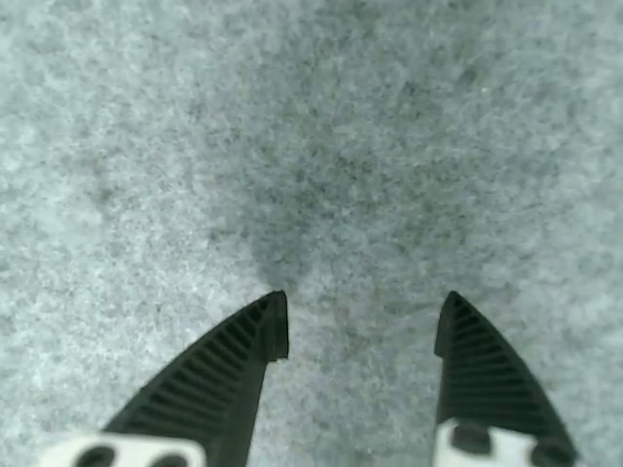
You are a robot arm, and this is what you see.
When the spot at <60, 213> and the spot at <309, 413> are compared by camera distance, the farther is the spot at <309, 413>.
Along the camera's viewing axis, the spot at <102, 280> is 0.13 m out.
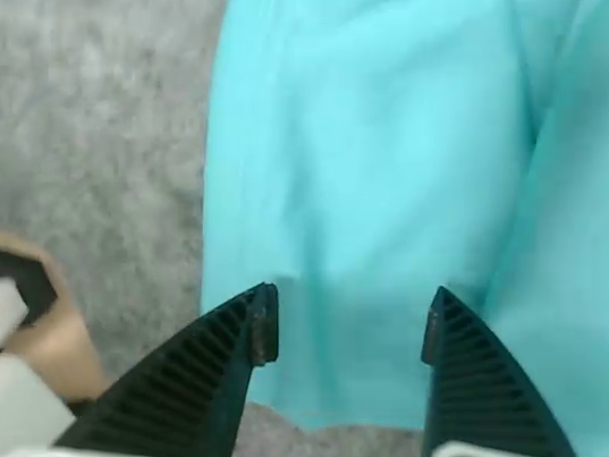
Along the camera's viewing axis, the spot at <186, 3> is 0.11 m out.
